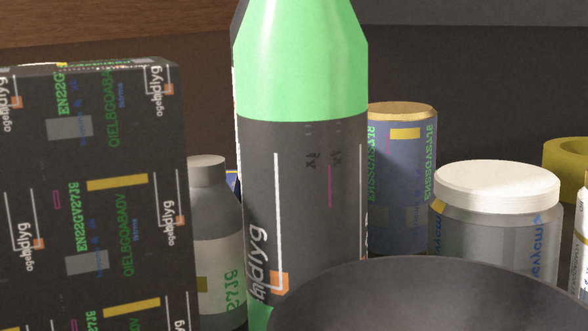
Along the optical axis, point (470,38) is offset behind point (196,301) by 2494 mm.
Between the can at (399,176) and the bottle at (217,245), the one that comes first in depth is the bottle.
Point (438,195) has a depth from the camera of 399 mm.
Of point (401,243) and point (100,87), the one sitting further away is point (401,243).
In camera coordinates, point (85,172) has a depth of 219 mm.
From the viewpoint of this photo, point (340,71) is 317 mm away.
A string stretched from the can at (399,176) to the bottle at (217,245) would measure 169 mm.
